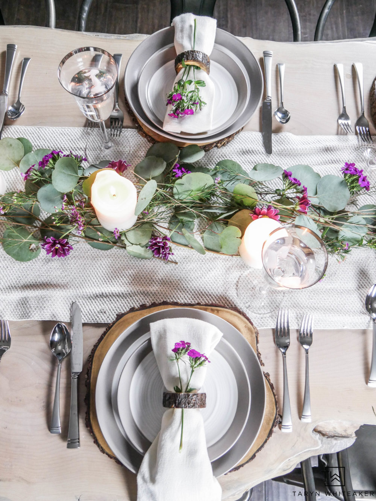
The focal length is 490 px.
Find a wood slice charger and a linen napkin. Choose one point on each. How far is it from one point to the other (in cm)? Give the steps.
Wood slice charger: at (152, 308), depth ~ 81.4 cm
Linen napkin: at (206, 91), depth ~ 83.1 cm
Gap in the image plane ~ 37.7 cm
Depth gap = 83.1 - 81.4 = 1.7 cm
Distance = sqrt(gap in the image plane**2 + depth gap**2) = sqrt(37.7**2 + 1.7**2) = 37.7 cm
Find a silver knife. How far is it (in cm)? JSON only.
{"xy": [75, 374], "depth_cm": 79.0}
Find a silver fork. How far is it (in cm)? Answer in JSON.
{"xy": [283, 348], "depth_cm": 81.8}
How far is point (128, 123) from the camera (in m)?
0.908
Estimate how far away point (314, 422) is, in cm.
79.7
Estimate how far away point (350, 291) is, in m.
0.851
